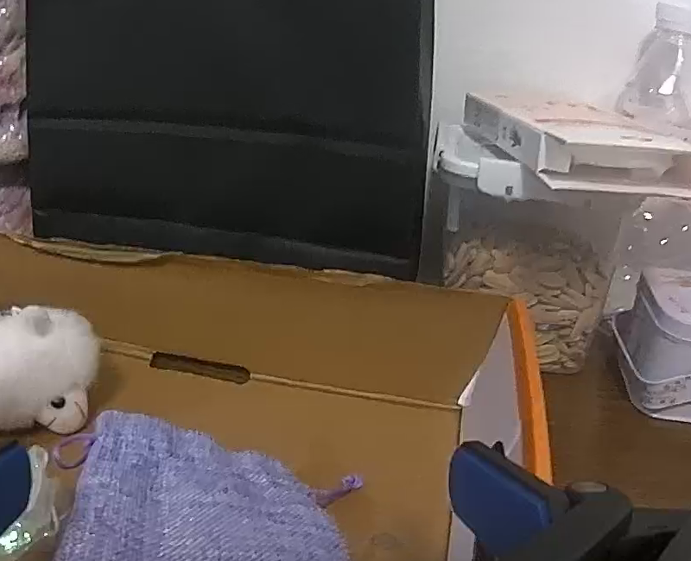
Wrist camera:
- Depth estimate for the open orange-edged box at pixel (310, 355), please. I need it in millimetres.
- around 332mm
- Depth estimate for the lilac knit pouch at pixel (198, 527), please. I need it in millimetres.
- around 187mm
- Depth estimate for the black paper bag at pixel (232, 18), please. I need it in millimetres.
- around 325mm
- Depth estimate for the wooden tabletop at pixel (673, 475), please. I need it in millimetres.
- around 290mm
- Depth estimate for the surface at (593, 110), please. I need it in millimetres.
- around 364mm
